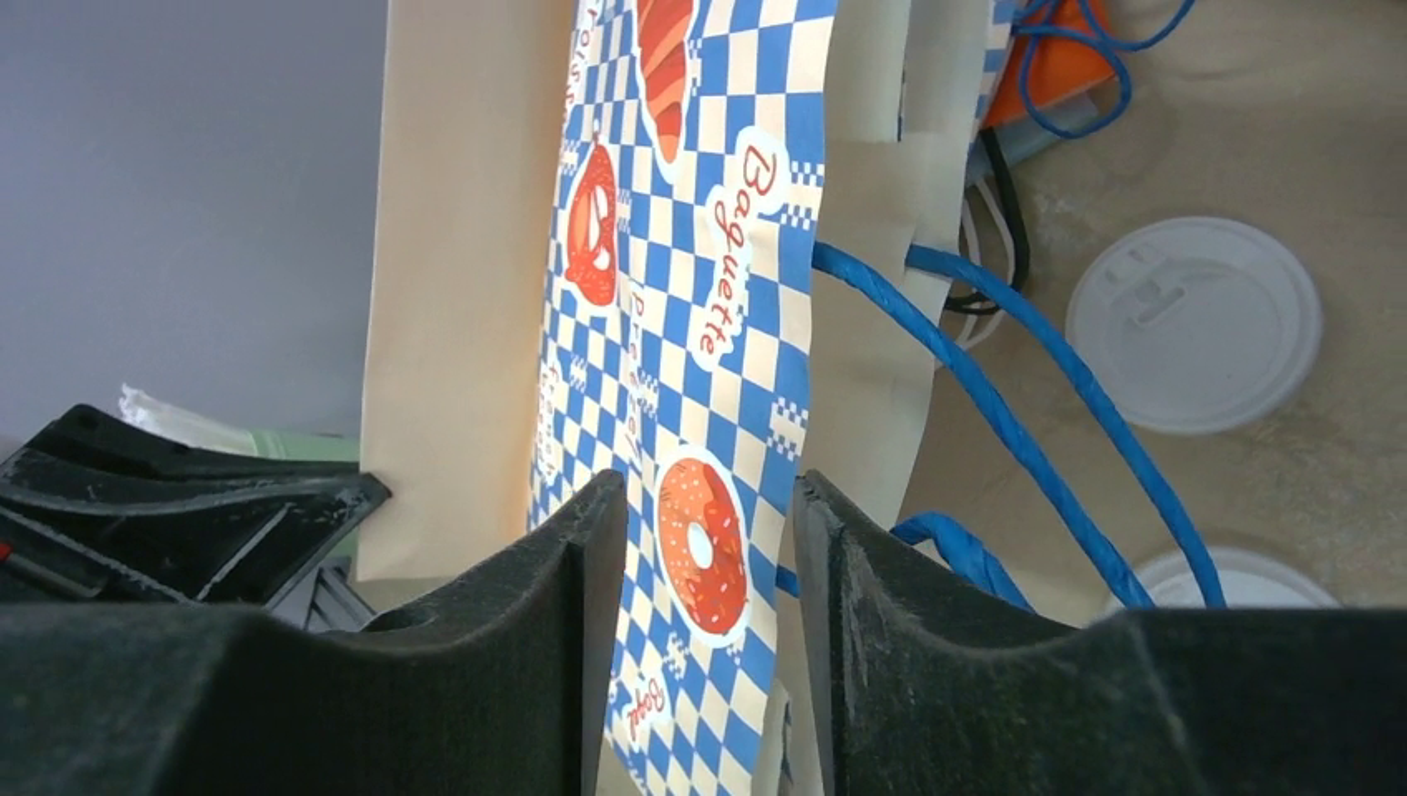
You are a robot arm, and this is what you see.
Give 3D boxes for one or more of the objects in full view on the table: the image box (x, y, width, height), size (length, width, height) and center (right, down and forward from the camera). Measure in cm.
- round white plastic lid: [1065, 217, 259, 217], [8.2, 7.8, 3.5], [20.0, -2.8, 28.9] cm

